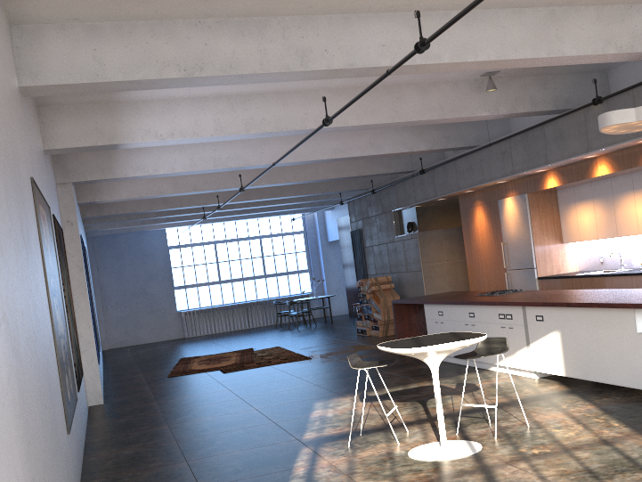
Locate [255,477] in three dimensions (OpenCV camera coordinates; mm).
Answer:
(-543, 1973, 6494)

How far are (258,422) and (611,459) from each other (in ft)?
14.4

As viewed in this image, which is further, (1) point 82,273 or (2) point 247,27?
(1) point 82,273

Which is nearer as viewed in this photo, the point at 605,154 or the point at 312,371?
the point at 605,154

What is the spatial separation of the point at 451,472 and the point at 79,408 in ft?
16.5

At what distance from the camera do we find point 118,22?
272 inches

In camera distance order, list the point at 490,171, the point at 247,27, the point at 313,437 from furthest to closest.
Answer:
the point at 490,171 > the point at 313,437 > the point at 247,27

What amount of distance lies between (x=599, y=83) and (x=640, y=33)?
332 centimetres

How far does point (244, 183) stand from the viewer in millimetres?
15963

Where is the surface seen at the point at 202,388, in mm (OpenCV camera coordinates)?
(-1886, 2356, 12484)

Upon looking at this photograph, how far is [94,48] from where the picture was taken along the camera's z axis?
269 inches

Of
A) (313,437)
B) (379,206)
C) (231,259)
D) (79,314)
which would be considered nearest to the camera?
(313,437)

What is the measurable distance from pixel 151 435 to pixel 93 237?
55.4 feet

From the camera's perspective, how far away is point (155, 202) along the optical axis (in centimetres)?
1826

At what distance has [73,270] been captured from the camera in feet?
40.4

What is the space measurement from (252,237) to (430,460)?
807 inches

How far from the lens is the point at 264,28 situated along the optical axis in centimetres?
726

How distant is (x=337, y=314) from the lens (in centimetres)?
2650

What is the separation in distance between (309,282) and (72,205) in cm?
1500

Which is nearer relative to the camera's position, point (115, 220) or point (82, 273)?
point (82, 273)

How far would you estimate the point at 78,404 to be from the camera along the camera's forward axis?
9.07 meters

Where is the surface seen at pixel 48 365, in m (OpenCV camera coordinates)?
(-1.89, 0.87, 5.49)

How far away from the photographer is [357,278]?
67.1 ft
